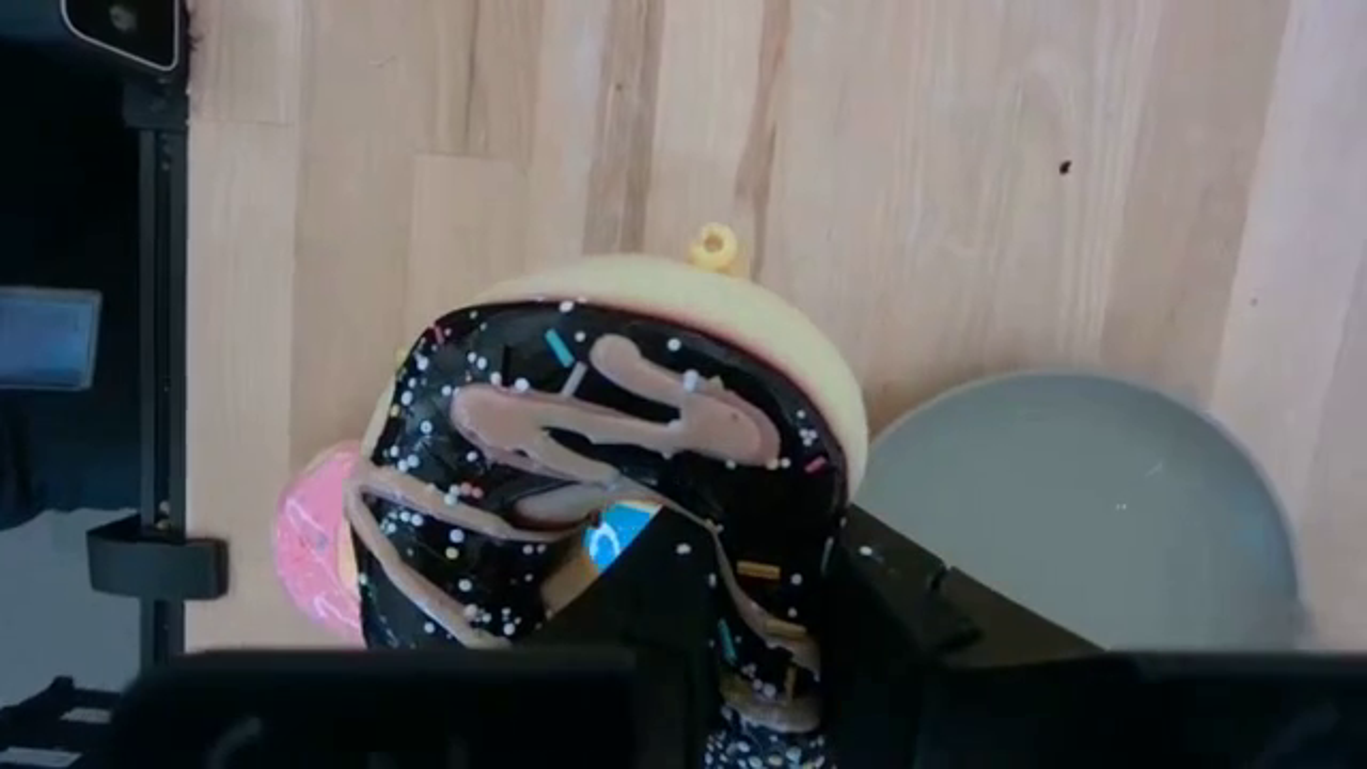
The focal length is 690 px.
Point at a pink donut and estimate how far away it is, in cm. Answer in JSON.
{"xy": [310, 526], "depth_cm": 25.9}
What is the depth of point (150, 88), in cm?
26.0
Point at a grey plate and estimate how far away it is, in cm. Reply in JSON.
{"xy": [1056, 477], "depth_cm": 26.7}
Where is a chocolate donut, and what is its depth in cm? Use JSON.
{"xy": [582, 402], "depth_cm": 7.8}
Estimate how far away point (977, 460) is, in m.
0.266
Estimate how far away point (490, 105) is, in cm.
26.6
